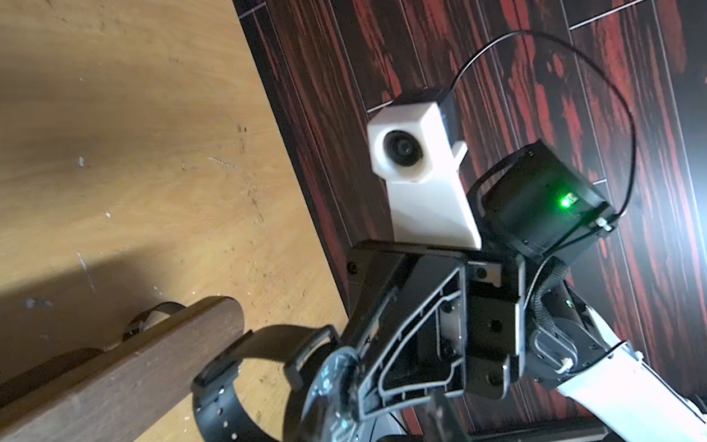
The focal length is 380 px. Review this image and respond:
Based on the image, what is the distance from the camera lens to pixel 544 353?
0.268m

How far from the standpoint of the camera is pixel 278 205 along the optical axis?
59.2cm

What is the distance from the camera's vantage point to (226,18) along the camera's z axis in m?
0.585

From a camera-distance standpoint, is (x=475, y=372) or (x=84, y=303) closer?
(x=475, y=372)

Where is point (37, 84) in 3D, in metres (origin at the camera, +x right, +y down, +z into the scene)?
(-0.250, -0.102, 0.306)

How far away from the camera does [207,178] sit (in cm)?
46.1

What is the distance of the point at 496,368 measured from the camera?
19.5 centimetres

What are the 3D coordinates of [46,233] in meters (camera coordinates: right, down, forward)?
(-0.224, 0.007, 0.289)

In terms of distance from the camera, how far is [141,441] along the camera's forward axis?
31.7 centimetres

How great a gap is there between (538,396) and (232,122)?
0.702m

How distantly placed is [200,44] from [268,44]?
6.98 inches

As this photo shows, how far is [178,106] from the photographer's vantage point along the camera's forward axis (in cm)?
44.3

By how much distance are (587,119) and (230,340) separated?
58.1cm

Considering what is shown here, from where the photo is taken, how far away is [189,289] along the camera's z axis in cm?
39.8

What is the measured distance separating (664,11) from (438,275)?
602 mm

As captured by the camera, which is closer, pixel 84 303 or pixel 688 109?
pixel 84 303

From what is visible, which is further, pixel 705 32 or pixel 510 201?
pixel 705 32

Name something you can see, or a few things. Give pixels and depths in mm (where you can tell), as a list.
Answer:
- stand (100, 396): 214 mm
- black strap (228, 432)
